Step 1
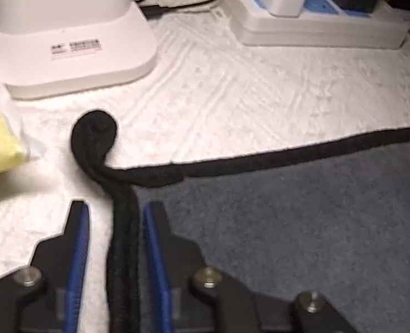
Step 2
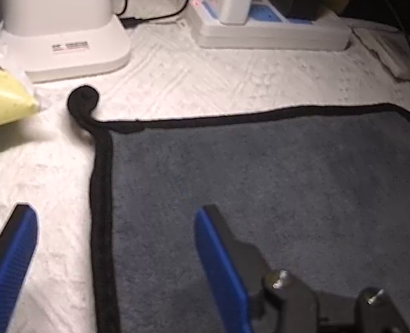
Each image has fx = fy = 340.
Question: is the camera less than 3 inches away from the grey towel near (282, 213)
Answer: No.

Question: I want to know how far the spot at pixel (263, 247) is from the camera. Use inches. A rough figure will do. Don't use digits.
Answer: Seven inches.

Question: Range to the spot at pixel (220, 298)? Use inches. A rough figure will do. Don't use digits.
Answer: Four inches.

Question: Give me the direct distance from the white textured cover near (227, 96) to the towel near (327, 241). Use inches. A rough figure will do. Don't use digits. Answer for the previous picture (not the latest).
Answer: Four inches.

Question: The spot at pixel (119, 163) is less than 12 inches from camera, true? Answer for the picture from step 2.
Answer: Yes.

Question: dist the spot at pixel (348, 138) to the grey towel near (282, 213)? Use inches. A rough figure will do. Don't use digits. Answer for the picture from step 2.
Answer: Four inches.

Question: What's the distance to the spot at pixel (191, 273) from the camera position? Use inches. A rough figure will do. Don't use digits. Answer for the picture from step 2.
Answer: Six inches.

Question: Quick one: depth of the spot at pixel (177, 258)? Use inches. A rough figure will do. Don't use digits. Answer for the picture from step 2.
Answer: Six inches.

